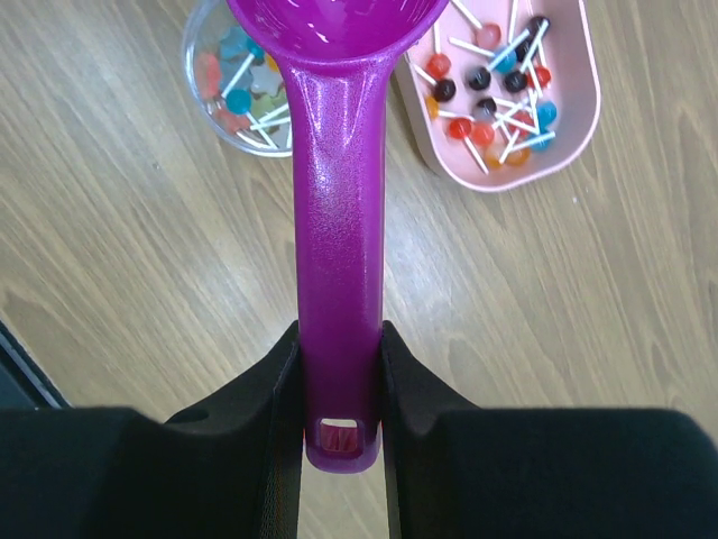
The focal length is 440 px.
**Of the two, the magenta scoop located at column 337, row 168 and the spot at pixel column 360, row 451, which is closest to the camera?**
Pretty sure it's the magenta scoop located at column 337, row 168.

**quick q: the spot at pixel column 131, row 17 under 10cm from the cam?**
no

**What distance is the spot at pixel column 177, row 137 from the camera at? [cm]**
Its depth is about 26cm.

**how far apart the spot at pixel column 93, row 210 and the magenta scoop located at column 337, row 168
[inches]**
It comes to 9in.

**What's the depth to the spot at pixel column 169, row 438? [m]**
Roughly 0.04m from the viewpoint.

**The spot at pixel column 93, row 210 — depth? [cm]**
About 27cm from the camera.

